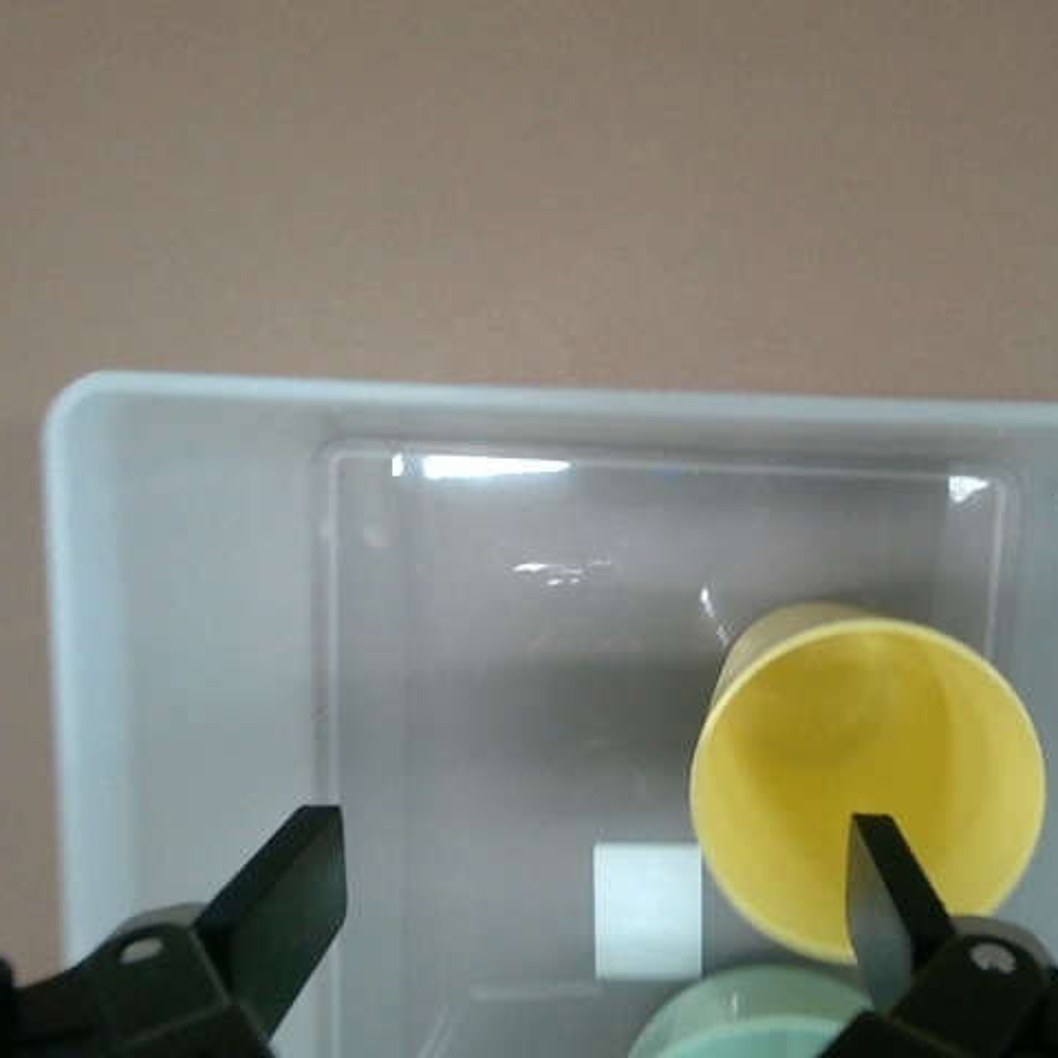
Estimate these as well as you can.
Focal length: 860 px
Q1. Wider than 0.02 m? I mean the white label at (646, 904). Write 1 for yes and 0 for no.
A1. 1

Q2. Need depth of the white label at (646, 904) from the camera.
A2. 0.283 m

